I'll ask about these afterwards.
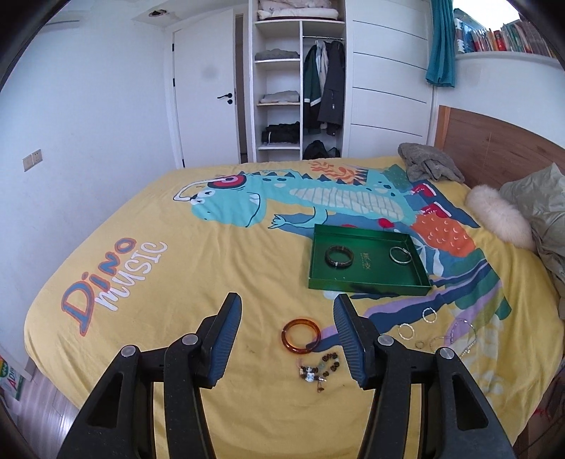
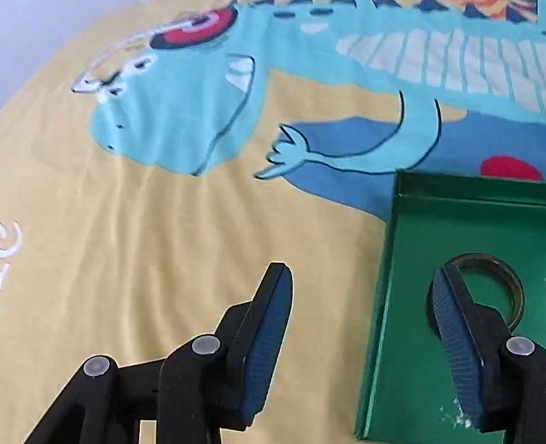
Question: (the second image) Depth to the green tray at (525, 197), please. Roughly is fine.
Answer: about 0.28 metres

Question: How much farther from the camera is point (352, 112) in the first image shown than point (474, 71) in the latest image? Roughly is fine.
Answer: 0.98 metres

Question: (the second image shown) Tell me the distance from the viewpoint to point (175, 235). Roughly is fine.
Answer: about 0.36 metres

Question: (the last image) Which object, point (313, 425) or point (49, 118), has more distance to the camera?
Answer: point (49, 118)

